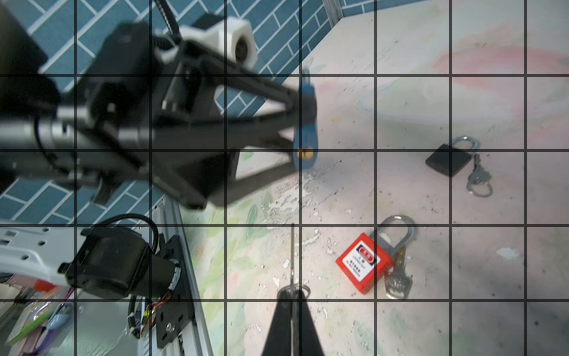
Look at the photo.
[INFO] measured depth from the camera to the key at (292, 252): 27.9 centimeters
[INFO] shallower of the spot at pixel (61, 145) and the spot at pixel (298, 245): the spot at pixel (61, 145)
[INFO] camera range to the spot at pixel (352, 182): 29.1 centimeters
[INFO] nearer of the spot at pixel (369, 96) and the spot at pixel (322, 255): the spot at pixel (322, 255)
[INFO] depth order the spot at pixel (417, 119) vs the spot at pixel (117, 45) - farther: the spot at pixel (417, 119)
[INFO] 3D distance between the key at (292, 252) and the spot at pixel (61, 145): 23.8 centimeters
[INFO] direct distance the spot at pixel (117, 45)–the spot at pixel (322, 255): 25.1 centimeters
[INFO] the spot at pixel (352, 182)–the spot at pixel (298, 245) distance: 11.5 centimeters
